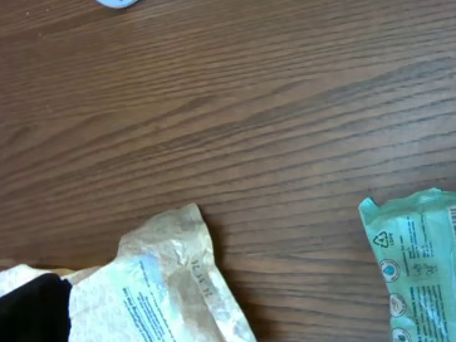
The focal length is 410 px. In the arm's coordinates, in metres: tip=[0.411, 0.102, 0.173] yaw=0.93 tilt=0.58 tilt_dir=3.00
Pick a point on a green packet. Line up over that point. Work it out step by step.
Green packet: at (434, 230)
Where the gripper would land: (363, 225)
Error right in the picture ≈ 0.041 m
Error up in the picture ≈ -0.001 m
Picture right, in the arm's axes = (cos(yaw), sin(yaw)) = (cos(0.93), sin(0.93)) = (0.598, 0.802)
Picture up, in the arm's axes = (-sin(yaw), cos(yaw)) = (-0.802, 0.598)
Move = error right * picture right + error up * picture up = 0.041 * (0.598, 0.802) + (-0.001) * (-0.802, 0.598) = (0.025, 0.032) m
Goal = tip + move = (0.411, 0.102) + (0.025, 0.032) = (0.436, 0.134) m
Length of the move = sqrt(0.025^2 + 0.032^2) = 0.041 m
Lined up already (within 0.02 m)? 0.041 >= 0.02, so no
